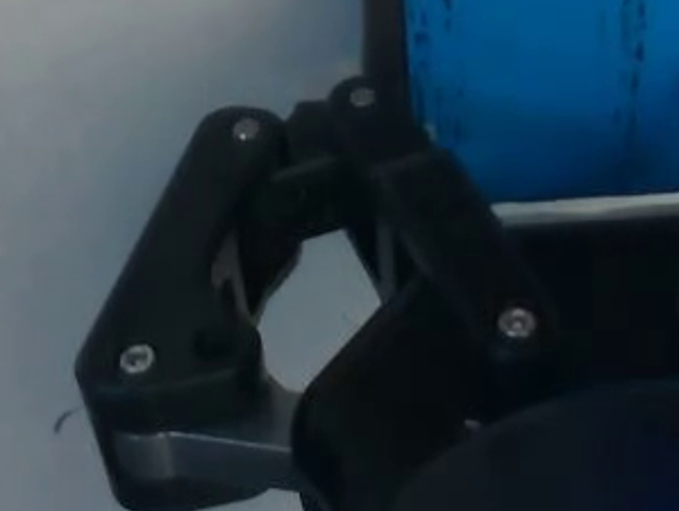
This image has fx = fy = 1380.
Please report the distance between the lens and the spot at pixel (135, 394).
A. 3.3 in
B. 6.0 in
B.

how far apart the spot at pixel (673, 46) and the spot at pixel (144, 439)
A. 11.0 in
B. 19.2 in
C. 6.3 in
D. 3.6 in
D.

Estimate the camera's range to the spot at pixel (73, 253).
A. 13.1 in
B. 3.6 in
C. 6.9 in
D. 24.9 in
A.

Work out which of the spot at pixel (232, 132) and the spot at pixel (144, 439) is closer to the camera.
A. the spot at pixel (232, 132)
B. the spot at pixel (144, 439)
B.

Kindly provide the distance between the spot at pixel (73, 253) and the spot at pixel (493, 78).
A. 12.6 in
B. 6.4 in
B.

How far away from the viewer does the spot at pixel (552, 37) sit?
A. 4.7 in
B. 7.5 in
B.

camera to the spot at pixel (493, 78) distance pls
A. 16.1 in
B. 7.7 in
B.

